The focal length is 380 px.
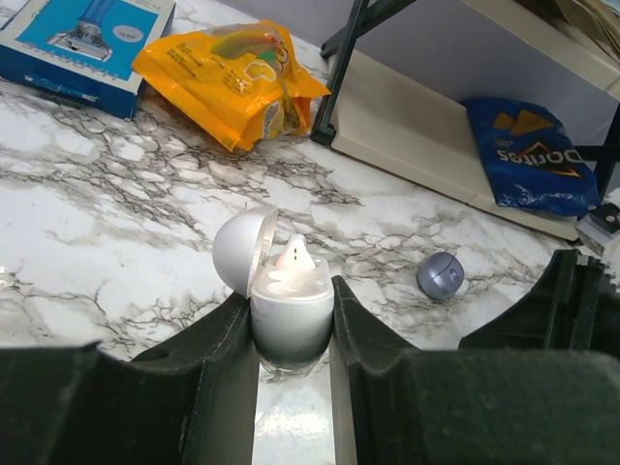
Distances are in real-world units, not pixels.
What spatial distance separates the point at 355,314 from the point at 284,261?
34 millimetres

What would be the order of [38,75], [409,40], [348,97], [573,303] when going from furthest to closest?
[409,40], [348,97], [38,75], [573,303]

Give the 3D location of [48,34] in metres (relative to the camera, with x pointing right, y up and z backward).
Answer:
(-0.240, 0.185, -0.342)

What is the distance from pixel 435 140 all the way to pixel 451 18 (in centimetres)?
21.0

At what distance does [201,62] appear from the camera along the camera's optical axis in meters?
0.362

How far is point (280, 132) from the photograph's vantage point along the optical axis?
414mm

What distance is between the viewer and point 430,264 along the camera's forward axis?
42.0cm

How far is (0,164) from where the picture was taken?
0.948ft

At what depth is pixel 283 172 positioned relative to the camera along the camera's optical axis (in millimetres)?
426

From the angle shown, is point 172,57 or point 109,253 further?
point 172,57

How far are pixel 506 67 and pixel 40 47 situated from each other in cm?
69.9

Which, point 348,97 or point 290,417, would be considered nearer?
point 290,417

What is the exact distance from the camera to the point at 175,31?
47.8 centimetres

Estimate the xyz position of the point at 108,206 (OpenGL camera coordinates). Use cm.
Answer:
(-16.8, 2.5, -31.0)

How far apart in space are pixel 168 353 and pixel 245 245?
1.93 inches

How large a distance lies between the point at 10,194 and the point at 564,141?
29.23 inches

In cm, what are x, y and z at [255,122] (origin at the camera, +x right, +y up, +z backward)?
(-5.6, 11.2, -36.9)

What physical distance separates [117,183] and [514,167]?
557mm

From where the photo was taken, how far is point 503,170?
1.917 feet

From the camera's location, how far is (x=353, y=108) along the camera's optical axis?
0.517 metres

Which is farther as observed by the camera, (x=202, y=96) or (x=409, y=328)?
(x=409, y=328)

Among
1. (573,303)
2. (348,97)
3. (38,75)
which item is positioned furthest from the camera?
(348,97)

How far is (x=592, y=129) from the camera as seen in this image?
805 mm
